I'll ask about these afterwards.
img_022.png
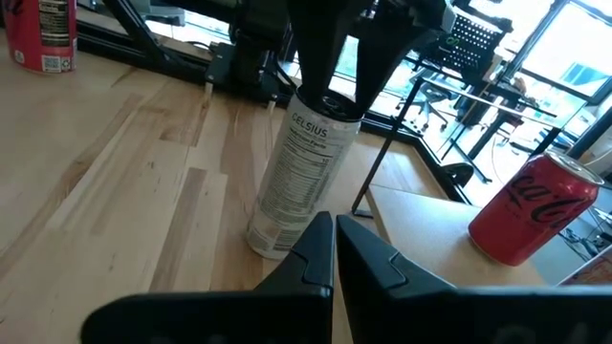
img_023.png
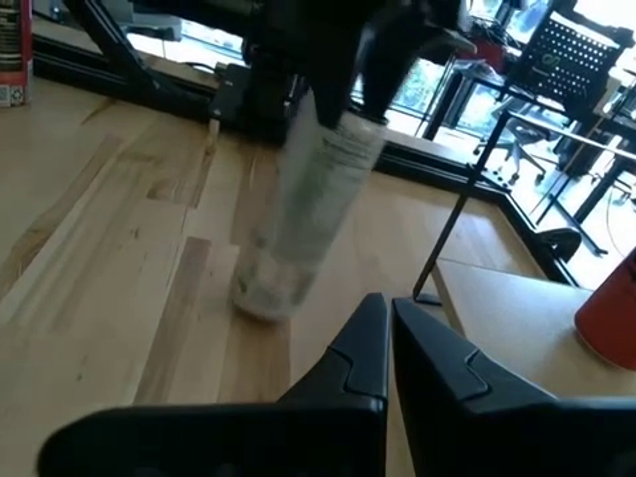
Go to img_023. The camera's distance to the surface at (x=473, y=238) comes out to 51.7 cm.
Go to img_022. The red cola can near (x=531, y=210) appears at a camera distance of 29.8 cm.
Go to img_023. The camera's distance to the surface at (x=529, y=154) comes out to 339.6 cm.
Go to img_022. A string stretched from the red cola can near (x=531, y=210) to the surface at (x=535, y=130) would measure 438.1 cm.
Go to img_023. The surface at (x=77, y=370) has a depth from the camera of 25.1 cm.
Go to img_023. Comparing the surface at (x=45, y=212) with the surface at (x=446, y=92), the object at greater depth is the surface at (x=446, y=92).
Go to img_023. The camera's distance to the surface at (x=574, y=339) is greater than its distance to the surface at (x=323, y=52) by 10.9 cm.
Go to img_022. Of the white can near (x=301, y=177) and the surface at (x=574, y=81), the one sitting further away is the surface at (x=574, y=81).
